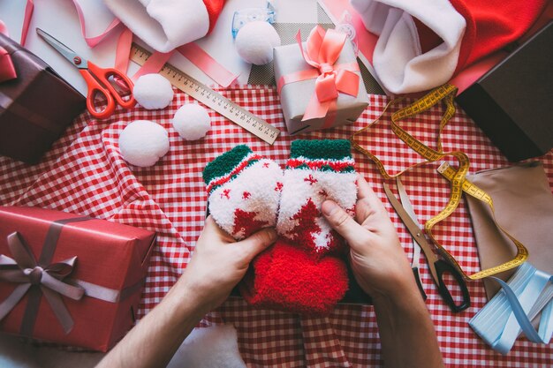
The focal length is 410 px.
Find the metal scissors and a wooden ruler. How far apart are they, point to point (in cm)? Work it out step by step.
Metal scissors: pixel (433, 259), depth ≈ 51.0 cm
Wooden ruler: pixel (210, 98), depth ≈ 52.7 cm
Offset in the image plane ≈ 34.9 cm
Depth offset = 52.7 − 51.0 = 1.7 cm
Distance = √(offset in the image plane² + depth offset²) = √(34.9² + 1.7²) = 34.9 cm
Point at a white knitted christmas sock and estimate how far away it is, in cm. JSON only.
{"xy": [313, 190], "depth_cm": 41.3}
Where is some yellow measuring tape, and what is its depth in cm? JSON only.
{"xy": [444, 170], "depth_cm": 52.7}
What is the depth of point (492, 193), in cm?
52.4
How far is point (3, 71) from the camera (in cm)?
43.5
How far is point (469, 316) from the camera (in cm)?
51.0
